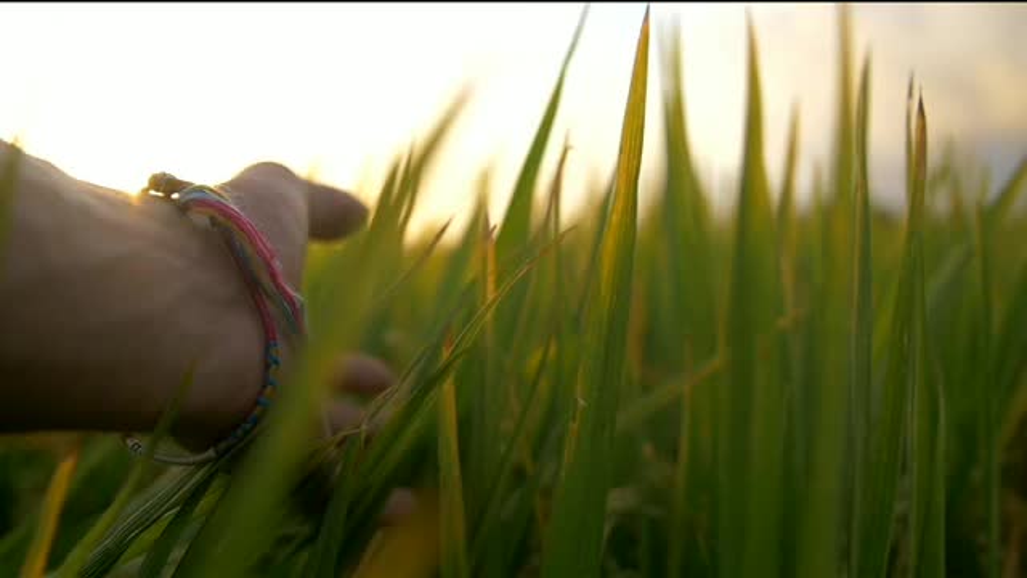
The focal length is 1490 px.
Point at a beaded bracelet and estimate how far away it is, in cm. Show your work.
Position in the image: (257, 283)
Edge pixels: (219, 190), (247, 434)
Size in pixels = sqrt((247 - 219)^2 + (434 - 190)^2) = 246 px
True size ≈ 5.8 cm
Depth = focal length * true size / size in pixels = 1490 * 5.8 / 246 = 35.1 cm
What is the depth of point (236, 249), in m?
0.353
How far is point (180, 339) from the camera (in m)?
0.331
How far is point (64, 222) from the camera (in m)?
0.311
